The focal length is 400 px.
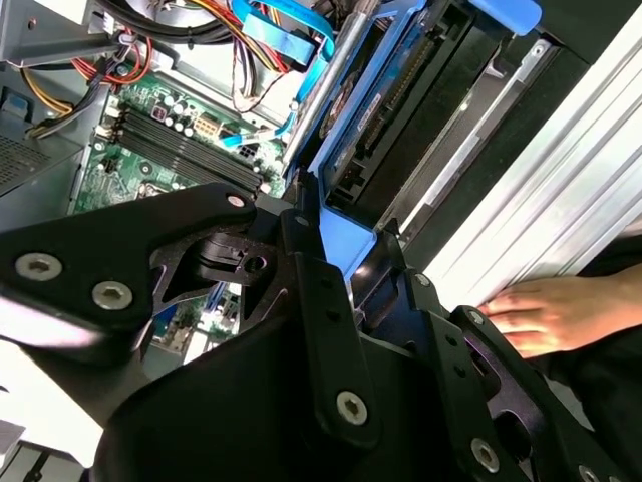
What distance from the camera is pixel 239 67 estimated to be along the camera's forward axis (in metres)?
0.33

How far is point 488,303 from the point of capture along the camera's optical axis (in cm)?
47.2

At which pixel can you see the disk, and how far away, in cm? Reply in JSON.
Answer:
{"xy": [402, 110], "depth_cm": 13.2}

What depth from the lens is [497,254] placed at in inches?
17.38

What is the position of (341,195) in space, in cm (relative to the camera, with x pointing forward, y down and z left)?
(14.6, -1.6, -0.8)

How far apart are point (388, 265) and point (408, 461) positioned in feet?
0.23

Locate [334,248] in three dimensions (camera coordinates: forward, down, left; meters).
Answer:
(0.134, 0.003, -0.005)

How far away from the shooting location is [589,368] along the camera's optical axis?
68.4cm

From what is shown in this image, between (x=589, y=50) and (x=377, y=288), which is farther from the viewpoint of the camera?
(x=589, y=50)

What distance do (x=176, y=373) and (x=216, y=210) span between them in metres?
0.04

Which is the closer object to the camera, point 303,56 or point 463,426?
point 463,426

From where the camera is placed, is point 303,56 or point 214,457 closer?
point 214,457

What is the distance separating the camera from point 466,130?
21.2 centimetres

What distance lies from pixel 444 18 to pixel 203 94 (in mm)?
271

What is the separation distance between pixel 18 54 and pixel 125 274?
8.18 inches

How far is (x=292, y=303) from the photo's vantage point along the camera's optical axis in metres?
0.09

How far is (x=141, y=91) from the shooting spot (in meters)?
0.34

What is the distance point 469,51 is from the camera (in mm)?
124
